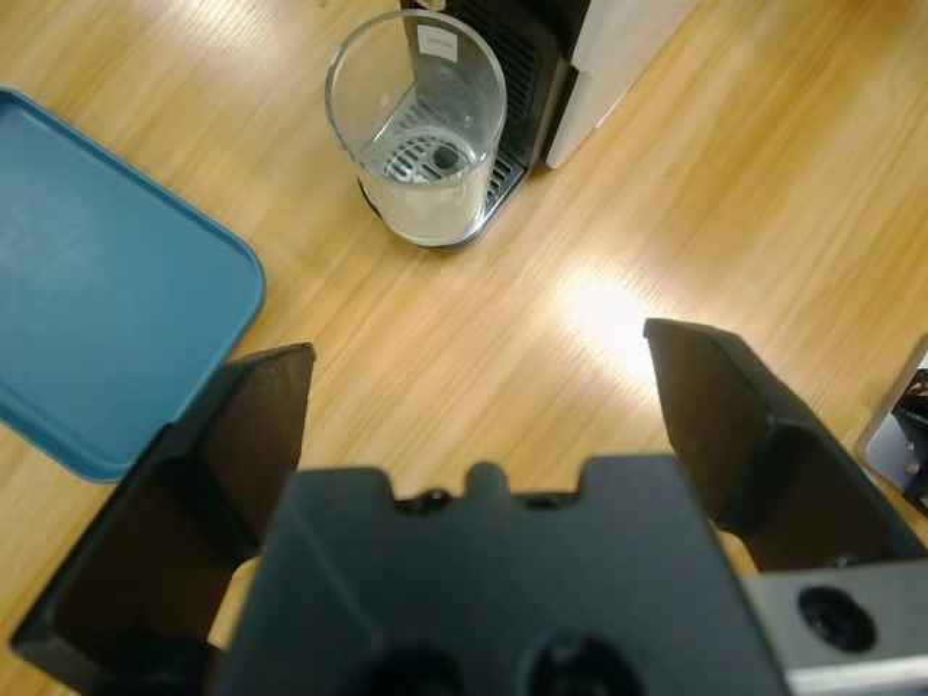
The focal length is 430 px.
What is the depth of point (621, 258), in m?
0.28
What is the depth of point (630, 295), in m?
0.28
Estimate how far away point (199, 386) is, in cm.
26.2
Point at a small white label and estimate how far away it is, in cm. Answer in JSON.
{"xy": [440, 47], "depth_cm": 17.8}
